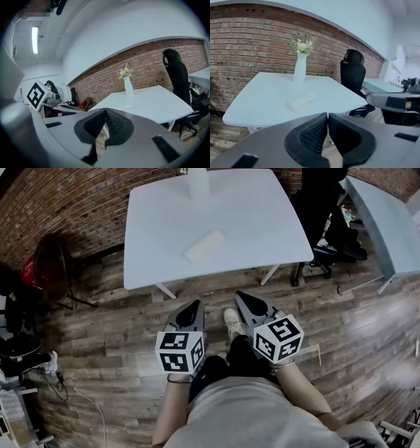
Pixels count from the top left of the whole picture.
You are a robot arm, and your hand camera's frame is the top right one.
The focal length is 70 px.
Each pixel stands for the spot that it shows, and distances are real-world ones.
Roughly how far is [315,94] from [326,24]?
927mm

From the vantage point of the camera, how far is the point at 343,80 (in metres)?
0.99

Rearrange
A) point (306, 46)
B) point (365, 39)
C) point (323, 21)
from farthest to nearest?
1. point (365, 39)
2. point (323, 21)
3. point (306, 46)

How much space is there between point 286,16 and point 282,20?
60mm

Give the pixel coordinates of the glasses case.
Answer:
(301, 101)

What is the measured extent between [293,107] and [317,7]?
96.0 cm

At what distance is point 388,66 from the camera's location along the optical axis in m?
1.65

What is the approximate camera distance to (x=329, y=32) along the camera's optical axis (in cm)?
86.7

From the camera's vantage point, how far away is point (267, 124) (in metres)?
0.23

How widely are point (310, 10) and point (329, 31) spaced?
0.40 metres

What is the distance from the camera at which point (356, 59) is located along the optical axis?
0.69m

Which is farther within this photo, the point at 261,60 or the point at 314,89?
the point at 261,60

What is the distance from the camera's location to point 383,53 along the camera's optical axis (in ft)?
4.49

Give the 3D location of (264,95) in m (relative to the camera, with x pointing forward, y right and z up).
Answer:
(0.373, -0.270, -0.067)

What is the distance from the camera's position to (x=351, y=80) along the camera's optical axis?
2.609ft

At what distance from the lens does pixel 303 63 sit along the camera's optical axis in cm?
56.6

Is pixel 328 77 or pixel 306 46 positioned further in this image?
pixel 328 77

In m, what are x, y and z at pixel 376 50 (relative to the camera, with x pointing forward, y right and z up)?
(1.198, 1.354, 0.719)
